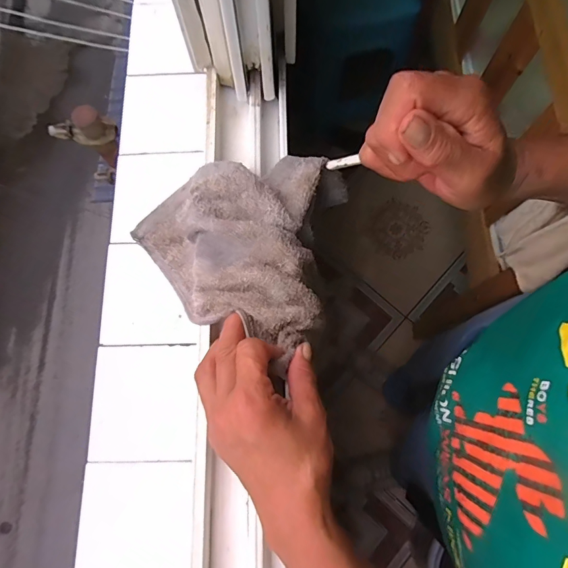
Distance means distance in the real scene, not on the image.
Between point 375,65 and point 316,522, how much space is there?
1210mm

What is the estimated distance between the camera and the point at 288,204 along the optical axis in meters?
0.353

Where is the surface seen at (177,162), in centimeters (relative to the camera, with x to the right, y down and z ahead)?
(-11.0, -12.5, 41.7)

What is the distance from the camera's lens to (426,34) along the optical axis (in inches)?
41.64

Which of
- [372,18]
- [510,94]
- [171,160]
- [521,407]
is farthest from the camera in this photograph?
[372,18]

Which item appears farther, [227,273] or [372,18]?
[372,18]

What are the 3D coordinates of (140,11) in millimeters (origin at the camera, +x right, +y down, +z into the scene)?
(-167, -317, 469)

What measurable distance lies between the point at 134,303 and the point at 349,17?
1.074 metres

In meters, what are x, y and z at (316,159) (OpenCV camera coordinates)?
(0.030, -0.114, 0.368)

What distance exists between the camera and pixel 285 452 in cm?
26.2

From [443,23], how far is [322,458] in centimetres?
111.2

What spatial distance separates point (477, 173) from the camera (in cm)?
22.8

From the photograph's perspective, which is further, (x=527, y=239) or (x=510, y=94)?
(x=510, y=94)

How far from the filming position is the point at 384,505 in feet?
3.694

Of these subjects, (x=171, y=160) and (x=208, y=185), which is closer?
(x=208, y=185)

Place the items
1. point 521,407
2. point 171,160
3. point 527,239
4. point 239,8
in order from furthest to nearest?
point 527,239 → point 171,160 → point 239,8 → point 521,407

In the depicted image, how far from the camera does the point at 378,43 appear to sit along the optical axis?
3.664ft

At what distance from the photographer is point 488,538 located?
0.271 metres

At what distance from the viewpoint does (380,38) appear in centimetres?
110.8

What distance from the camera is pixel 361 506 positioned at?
3.732 ft

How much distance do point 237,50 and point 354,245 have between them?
987 mm

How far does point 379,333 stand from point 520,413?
1.043 m

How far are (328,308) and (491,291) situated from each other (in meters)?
0.583
